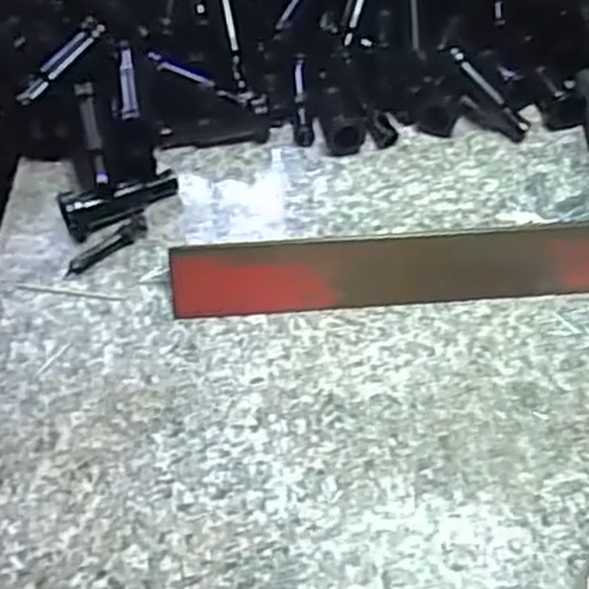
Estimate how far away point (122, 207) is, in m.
0.44
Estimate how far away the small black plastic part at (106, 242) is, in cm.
42.8
